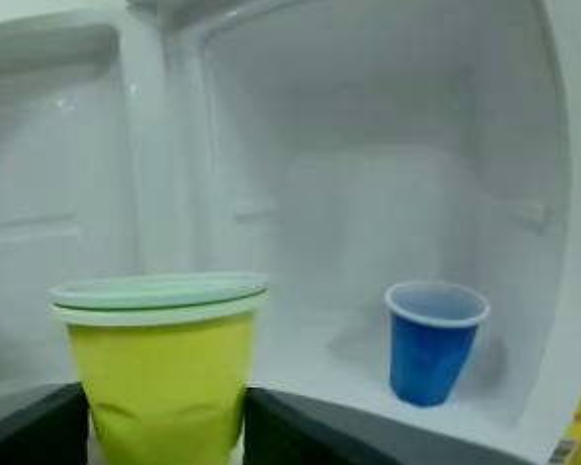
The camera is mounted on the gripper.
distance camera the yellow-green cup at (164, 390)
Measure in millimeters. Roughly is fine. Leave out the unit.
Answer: 61
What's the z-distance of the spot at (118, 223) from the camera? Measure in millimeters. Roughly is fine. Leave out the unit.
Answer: 214
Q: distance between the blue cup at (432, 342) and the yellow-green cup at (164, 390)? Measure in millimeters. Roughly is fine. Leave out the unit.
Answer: 190
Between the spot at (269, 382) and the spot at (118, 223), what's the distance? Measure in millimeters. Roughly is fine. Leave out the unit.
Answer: 184
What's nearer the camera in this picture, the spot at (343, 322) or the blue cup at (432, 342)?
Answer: blue cup at (432, 342)
